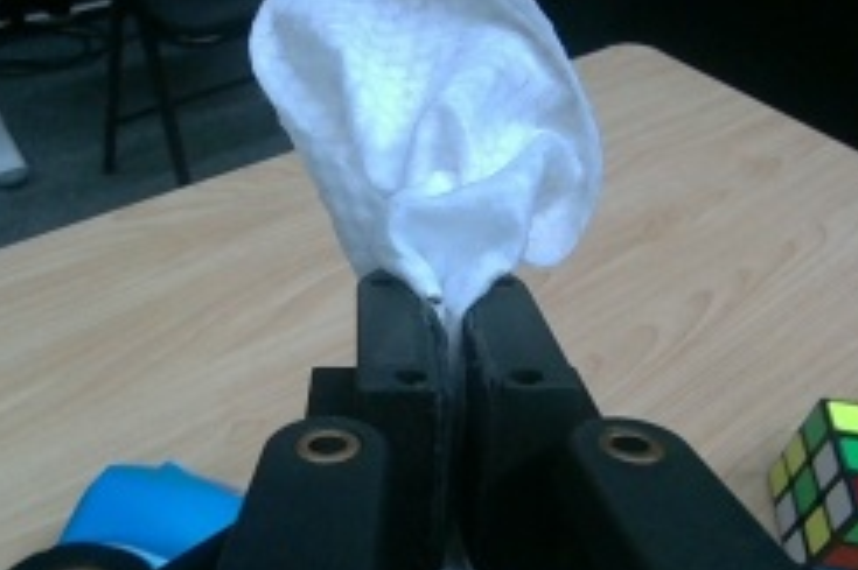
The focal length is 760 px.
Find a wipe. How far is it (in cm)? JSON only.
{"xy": [407, 54], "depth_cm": 11.7}
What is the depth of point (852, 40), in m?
0.97
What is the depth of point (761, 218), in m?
0.49
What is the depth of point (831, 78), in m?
1.01
